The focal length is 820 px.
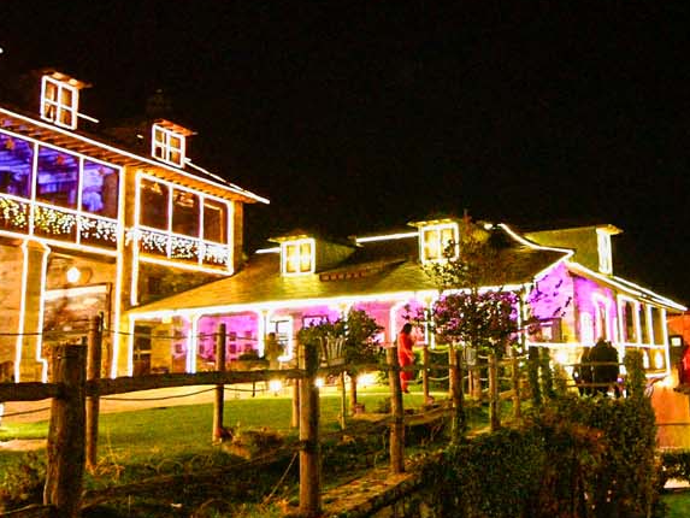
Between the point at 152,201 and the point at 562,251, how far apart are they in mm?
13171

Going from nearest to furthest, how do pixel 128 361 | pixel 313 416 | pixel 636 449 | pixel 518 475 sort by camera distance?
pixel 313 416 → pixel 518 475 → pixel 636 449 → pixel 128 361

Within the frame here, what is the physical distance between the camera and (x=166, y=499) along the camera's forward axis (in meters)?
7.18

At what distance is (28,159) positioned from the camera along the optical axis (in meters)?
24.1

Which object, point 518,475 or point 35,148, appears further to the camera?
point 35,148

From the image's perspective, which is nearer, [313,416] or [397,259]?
[313,416]

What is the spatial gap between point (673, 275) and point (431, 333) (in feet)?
82.5

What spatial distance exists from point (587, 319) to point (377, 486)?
19.4 meters

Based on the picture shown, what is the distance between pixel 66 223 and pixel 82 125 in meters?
3.81

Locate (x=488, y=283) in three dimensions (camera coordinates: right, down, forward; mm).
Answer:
(3147, 523, 17390)

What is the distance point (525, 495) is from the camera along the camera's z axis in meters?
10.6

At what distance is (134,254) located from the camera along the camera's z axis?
25611mm

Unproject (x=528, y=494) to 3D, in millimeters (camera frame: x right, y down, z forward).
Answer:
(2468, 3110, 10750)

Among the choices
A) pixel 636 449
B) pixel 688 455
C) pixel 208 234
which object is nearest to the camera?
pixel 636 449

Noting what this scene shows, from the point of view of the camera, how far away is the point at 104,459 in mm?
9097

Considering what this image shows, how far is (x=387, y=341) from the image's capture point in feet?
75.2

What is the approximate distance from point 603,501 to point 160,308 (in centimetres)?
1523

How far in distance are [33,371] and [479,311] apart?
38.8ft

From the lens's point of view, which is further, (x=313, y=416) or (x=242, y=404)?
(x=242, y=404)

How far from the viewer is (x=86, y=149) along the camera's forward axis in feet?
81.0

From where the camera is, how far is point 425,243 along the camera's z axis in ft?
79.7

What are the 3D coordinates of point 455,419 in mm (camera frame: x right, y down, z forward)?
(1273, 1768, 9083)

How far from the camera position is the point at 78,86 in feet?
81.7
